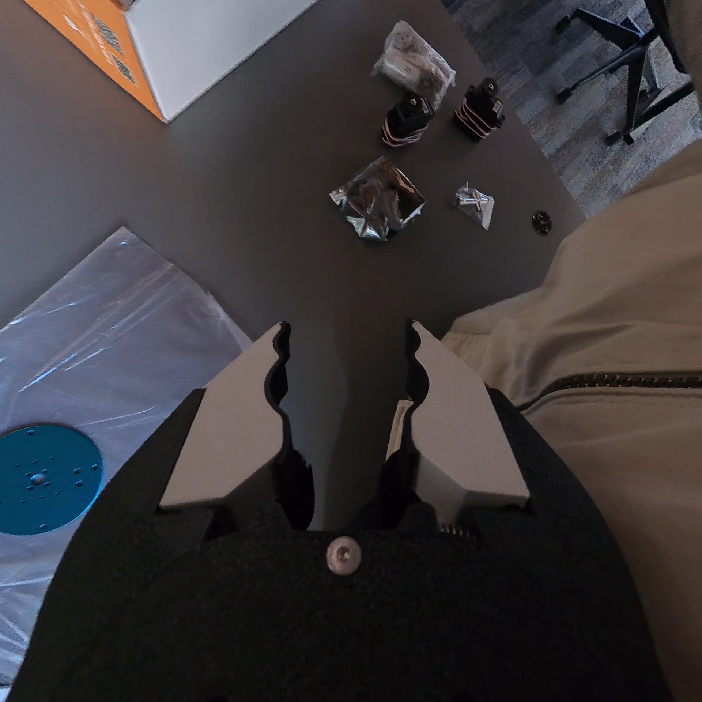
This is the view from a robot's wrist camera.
> Estimate the camera's range to point (x=554, y=365). (in meters) Format: JSON
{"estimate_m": 0.196}
> what depth is point (x=610, y=248) at
(in meters) Format: JSON
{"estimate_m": 0.183}
> Depth estimate for point (x=279, y=267), please. (in meters) Format: JSON
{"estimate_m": 0.289}
> How far is point (x=554, y=365) away from point (x=513, y=63)? (in meters) Format: JSON
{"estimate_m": 1.986}
> Identify the one closer to the camera: point (x=659, y=150) or point (x=400, y=45). Format: JSON
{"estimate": "point (x=400, y=45)"}
> How far apart are point (x=400, y=45) and point (x=610, y=248) in real space, point to point? (in meters) Format: JSON
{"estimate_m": 0.313}
> How far back from the lens is the bench located at (x=235, y=212)? (in meters) Format: JSON
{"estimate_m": 0.279}
> i need the depth for point (x=513, y=63)
(in meters) Format: JSON
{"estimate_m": 1.433}
